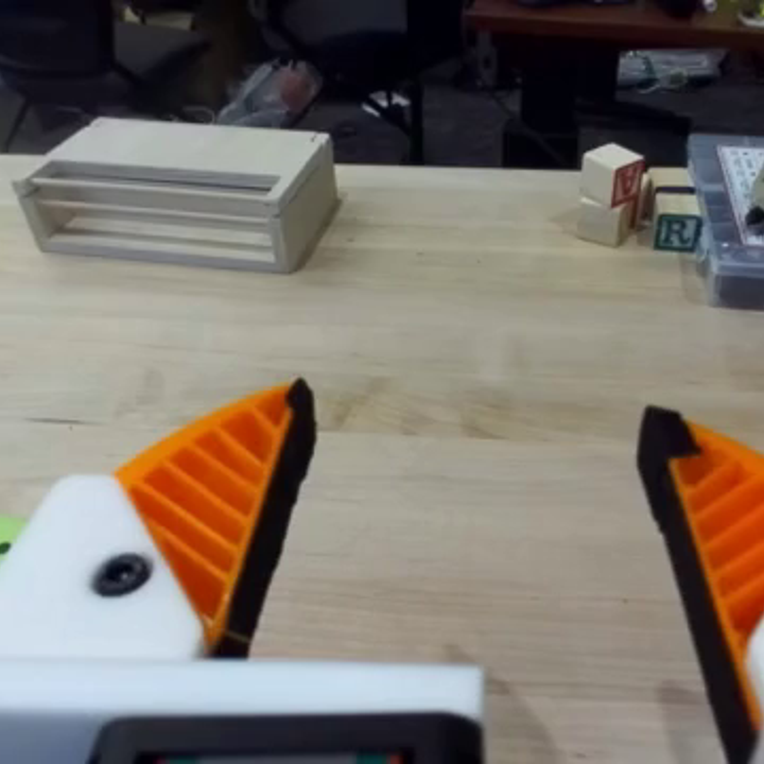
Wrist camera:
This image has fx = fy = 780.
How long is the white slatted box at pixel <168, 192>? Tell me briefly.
At its longest, the white slatted box at pixel <168, 192> measures roughly 20.7 cm.
